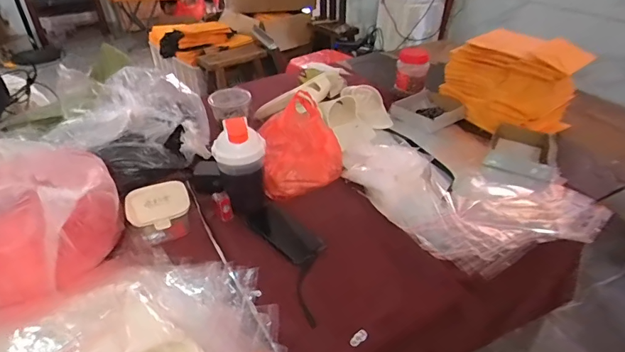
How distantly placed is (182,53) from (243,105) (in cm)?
173.7

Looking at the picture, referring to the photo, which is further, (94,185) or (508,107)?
(508,107)

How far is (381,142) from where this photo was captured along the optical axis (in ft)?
3.650

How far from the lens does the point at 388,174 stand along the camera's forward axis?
36.70 inches

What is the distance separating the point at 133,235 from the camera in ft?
2.511

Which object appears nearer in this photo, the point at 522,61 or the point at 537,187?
the point at 537,187

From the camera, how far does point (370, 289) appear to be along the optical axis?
63.6cm

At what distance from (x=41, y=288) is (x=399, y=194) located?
683mm

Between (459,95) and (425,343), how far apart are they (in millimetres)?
841

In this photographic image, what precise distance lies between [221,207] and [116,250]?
0.672ft

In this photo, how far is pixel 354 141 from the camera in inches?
44.19

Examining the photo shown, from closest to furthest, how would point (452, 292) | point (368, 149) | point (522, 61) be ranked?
1. point (452, 292)
2. point (368, 149)
3. point (522, 61)

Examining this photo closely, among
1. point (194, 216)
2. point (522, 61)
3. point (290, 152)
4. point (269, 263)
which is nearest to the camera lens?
point (269, 263)

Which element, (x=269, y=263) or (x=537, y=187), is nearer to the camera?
(x=269, y=263)

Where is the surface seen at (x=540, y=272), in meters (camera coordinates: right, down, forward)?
(0.475, 0.200, 0.842)

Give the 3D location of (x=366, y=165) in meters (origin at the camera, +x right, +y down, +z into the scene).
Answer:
(0.127, -0.026, 0.959)

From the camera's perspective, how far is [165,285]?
0.644m

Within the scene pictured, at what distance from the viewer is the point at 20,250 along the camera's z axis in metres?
0.614

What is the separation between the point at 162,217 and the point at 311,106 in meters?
0.428

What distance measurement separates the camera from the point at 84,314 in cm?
58.5

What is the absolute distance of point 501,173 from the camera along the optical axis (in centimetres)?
101.4

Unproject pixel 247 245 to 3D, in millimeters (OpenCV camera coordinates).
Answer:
(-124, 132, 772)

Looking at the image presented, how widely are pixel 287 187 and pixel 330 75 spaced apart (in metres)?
0.621
